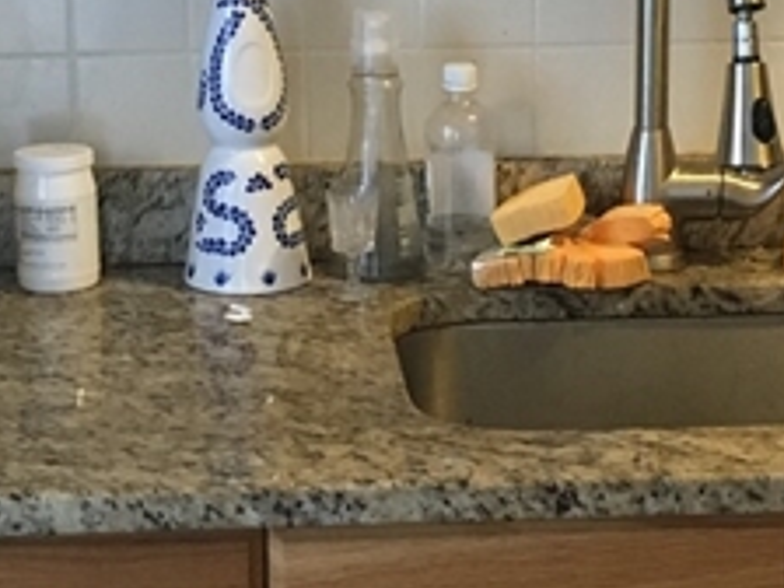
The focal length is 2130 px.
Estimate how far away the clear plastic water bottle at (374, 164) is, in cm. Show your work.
Edges: (362, 13), (384, 283)
Physical span: about 25.0 cm
Span in pixels = sqrt((384 - 362)^2 + (283 - 13)^2) = 271 px
Distance = focal length * physical span / span in pixels = 2130 * 25.0 / 271 = 196.5 cm
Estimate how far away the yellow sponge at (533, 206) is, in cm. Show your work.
Edges: (492, 227), (586, 196)
Physical span: about 9.0 cm
Span in pixels = sqrt((586 - 492)^2 + (227 - 196)^2) = 99 px
Distance = focal length * physical span / span in pixels = 2130 * 9.0 / 99 = 193.6 cm
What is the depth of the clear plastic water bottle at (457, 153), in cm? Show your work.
Edges: (461, 61), (461, 270)
Physical span: about 19.6 cm
Span in pixels = 270 - 61 = 209 px
Distance = focal length * physical span / span in pixels = 2130 * 19.6 / 209 = 199.8 cm
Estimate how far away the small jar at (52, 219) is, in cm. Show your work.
Edges: (54, 142), (61, 295)
Physical span: about 13.9 cm
Span in pixels = sqrt((61 - 54)^2 + (295 - 142)^2) = 153 px
Distance = focal length * physical span / span in pixels = 2130 * 13.9 / 153 = 193.5 cm
